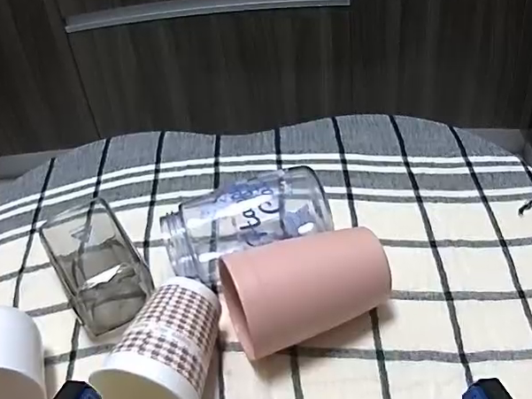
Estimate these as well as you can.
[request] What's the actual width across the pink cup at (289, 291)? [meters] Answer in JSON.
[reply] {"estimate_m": 0.066}
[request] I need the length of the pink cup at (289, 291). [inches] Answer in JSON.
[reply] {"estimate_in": 4.7}
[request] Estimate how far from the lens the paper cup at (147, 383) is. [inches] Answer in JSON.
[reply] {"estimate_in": 12.0}
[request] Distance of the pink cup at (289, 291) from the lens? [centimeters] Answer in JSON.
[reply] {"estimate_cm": 34.7}
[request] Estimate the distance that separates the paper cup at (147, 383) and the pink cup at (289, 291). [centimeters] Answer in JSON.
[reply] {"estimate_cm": 10.7}
